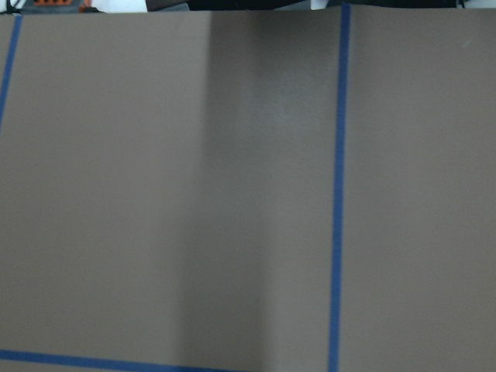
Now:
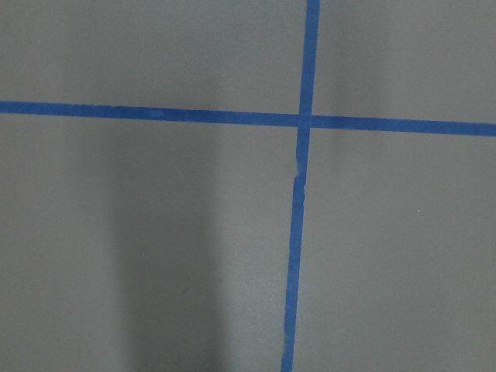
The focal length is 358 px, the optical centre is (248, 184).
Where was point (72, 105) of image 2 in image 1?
[140, 361]
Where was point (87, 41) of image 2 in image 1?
[157, 310]
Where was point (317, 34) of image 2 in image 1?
[337, 309]
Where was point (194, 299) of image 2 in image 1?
out of view
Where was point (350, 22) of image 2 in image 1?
[362, 300]
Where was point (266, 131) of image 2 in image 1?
out of view
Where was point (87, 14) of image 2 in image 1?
[160, 289]
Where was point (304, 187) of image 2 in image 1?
out of view
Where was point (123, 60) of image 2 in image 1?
[184, 326]
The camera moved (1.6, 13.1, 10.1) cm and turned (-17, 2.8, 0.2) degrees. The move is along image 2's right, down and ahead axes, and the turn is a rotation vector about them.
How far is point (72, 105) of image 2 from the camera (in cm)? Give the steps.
In image 1: (140, 361)
Lens distortion: small
Corrected for the turn = (140, 361) rotated by (17, -2.8, -0.2) degrees = (132, 245)
Shift in y = 245 − 105 = 140 px
Pixels from centre = 245 − 184 = 61 px
Depth = (focal length × move down − pixels from centre × move ahead) / shift = (358 × 13.1 − 61 × 10.1) / 140 = (4689.8 − 616.1) / 140 = 4073.7 / 140 = 29.1 cm
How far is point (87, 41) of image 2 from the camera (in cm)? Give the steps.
In image 1: (157, 310)
Lens distortion: small
Corrected for the turn = (157, 310) rotated by (17, -2.8, -0.2) degrees = (144, 200)
Shift in y = 200 − 41 = 159 px
Pixels from centre = 200 − 184 = 16 px
Depth = (focal length × move down − pixels from centre × move ahead) / shift = (358 × 13.1 − 16 × 10.1) / 159 = (4689.8 − 161.6) / 159 = 4528.2 / 159 = 28.5 cm
